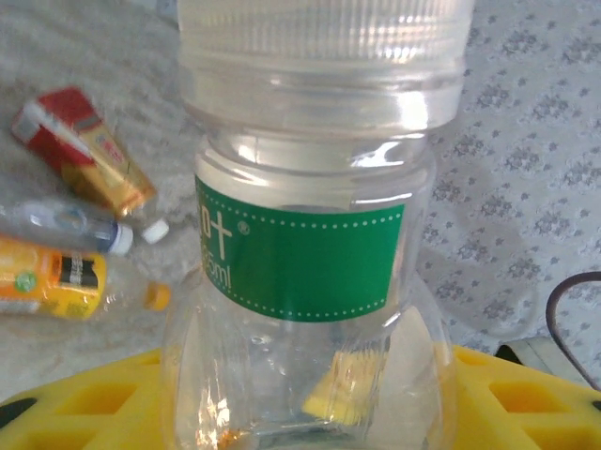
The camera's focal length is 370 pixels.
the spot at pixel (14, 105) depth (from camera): 38.7 centimetres
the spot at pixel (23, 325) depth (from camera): 32.2 centimetres
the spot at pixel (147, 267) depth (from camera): 44.6 centimetres
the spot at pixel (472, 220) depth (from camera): 65.3 centimetres
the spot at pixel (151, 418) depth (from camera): 6.6 centimetres
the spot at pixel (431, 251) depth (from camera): 69.2 centimetres
